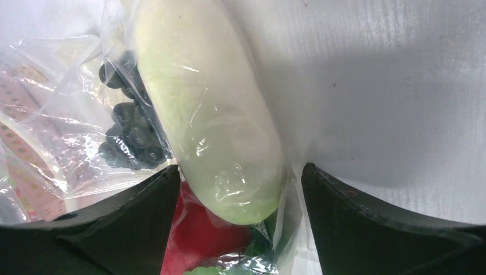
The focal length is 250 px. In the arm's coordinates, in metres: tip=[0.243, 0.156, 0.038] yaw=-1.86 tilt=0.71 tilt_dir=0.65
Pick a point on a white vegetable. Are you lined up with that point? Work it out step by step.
White vegetable: pixel (207, 114)
Spot straight below the gripper: (239, 165)
Offset right in the picture ≈ -0.010 m
Offset up in the picture ≈ 0.036 m
Picture right, in the arm's axes = (cos(yaw), sin(yaw)) = (cos(-1.86), sin(-1.86)) = (-0.285, -0.958)
Picture up, in the arm's axes = (-sin(yaw), cos(yaw)) = (0.958, -0.285)
Move = offset right * picture right + offset up * picture up = -0.010 * (-0.285, -0.958) + 0.036 * (0.958, -0.285) = (0.037, -0.001) m
New position = tip + move = (0.243, 0.156) + (0.037, -0.001) = (0.280, 0.155) m
Distance to move = sqrt(0.037^2 + (-0.001)^2) = 0.037 m
Lined up (within 0.02 m)? 0.037 >= 0.02, so no
